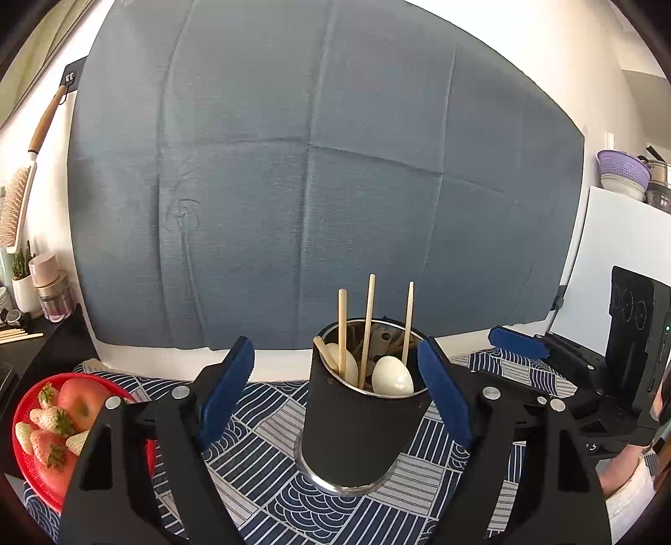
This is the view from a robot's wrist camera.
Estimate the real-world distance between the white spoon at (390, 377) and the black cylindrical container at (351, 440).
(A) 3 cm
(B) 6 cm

B

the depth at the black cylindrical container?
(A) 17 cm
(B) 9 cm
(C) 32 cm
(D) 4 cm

A

